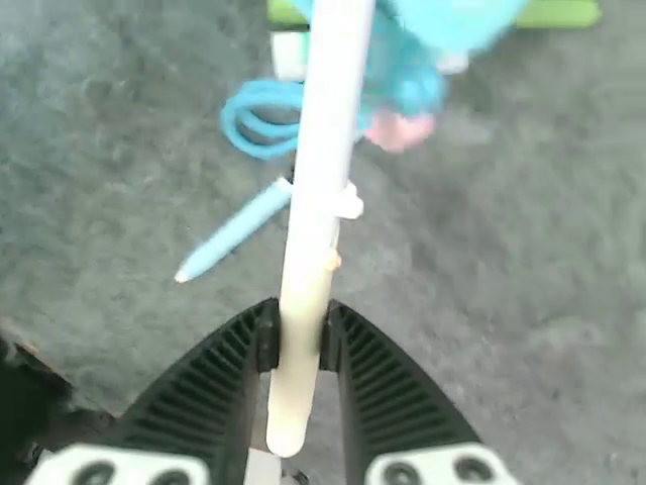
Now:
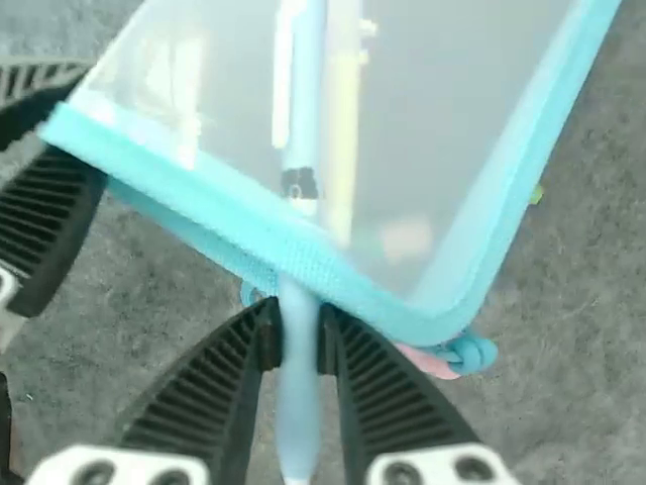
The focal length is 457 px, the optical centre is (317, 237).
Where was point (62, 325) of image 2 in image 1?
[30, 123]
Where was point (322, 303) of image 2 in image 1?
moved
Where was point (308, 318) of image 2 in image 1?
moved
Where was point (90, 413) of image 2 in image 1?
[58, 237]
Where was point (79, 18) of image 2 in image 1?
out of view
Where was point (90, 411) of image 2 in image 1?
[58, 235]
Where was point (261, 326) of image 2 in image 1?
on the gripper
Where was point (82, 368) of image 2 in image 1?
[52, 181]
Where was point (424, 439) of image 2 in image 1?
on the gripper
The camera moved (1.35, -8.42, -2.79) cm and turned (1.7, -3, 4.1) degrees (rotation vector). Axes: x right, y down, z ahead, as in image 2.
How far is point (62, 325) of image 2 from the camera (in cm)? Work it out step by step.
Same point in image 1: (30, 123)
Lens distortion: small
With the camera's turn undone = (30, 123) rotated by (-1.7, 3, -4.1) degrees = (57, 160)
Disparity in y = 160 - 325 = -165 px
Pixels from centre = 160 - 237 = -77 px
Depth = (focal length × move down - pixels from centre × move ahead) / disparity = (457 × (-8.42) - (-77) × (-2.79)) / (-165) = (-3847.94 - 214.83) / (-165) = -4062.77 / (-165) = 24.6 cm
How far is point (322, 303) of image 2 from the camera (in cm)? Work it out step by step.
Same point in image 1: it moved, so can't triangulate
Estimated depth ≈ 13.6 cm
